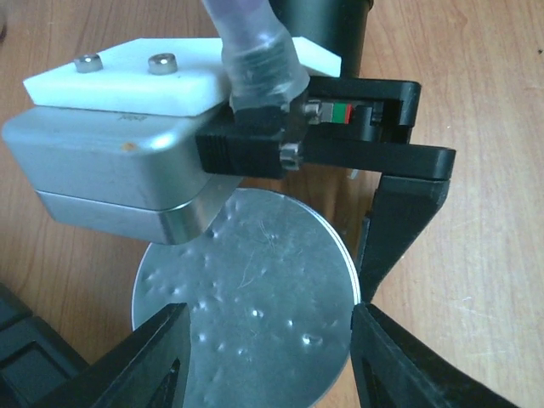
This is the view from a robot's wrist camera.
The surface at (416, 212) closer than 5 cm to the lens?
No.

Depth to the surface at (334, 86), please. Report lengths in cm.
I'd say 10.5 cm.

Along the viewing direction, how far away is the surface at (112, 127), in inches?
I'd estimate 2.4 in.

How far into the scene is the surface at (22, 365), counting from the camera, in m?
Its depth is about 0.154 m.

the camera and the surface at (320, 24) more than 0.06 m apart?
Yes.

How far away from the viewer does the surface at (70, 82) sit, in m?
It's roughly 0.065 m from the lens.

